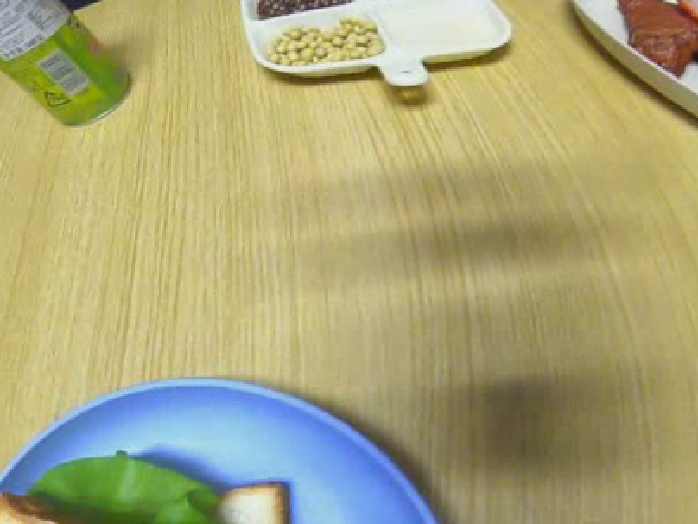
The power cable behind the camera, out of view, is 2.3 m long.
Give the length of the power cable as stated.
2.3 m
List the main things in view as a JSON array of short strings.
["wooden table", "green can", "white divided tray", "pale round beans", "dark grains", "white plate", "reddish-brown food", "blue plate", "green leaf", "bread"]
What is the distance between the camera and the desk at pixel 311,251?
25.2 cm
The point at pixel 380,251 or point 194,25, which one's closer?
the point at pixel 380,251
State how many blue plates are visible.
one
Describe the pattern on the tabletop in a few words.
streaky light wood grain
